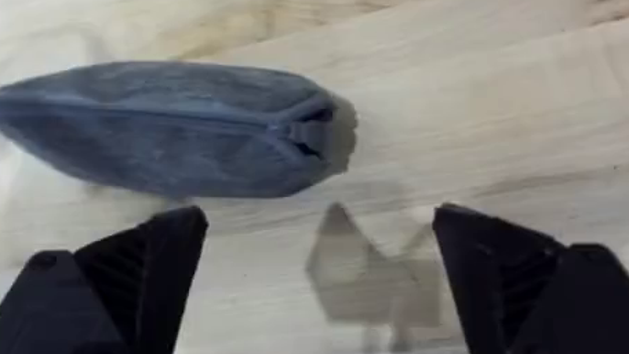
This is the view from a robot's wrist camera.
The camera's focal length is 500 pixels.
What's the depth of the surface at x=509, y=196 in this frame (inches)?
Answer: 12.1 in
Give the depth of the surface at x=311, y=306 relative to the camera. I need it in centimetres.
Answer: 33.5 cm
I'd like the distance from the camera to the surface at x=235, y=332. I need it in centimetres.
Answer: 34.8 cm
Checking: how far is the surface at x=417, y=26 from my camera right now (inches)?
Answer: 13.2 in
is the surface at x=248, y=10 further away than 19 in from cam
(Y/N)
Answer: N
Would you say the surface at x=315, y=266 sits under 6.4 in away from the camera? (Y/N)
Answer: N
